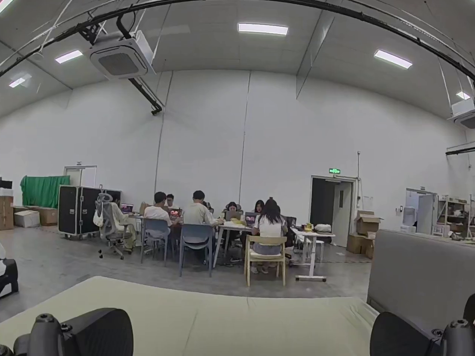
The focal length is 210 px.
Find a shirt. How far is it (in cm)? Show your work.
Location: (197, 213)
Edges: (183, 213), (211, 214)
Apparent span = sqrt((211 - 183)^2 + (214 - 213)^2) = 28 px
Real span ≈ 44.1 cm
Depth = focal length * real span / apparent span = 210 * 44.1 / 28 = 330.8 cm
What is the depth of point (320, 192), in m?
7.03
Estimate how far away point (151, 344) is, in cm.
71.7
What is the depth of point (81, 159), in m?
5.85
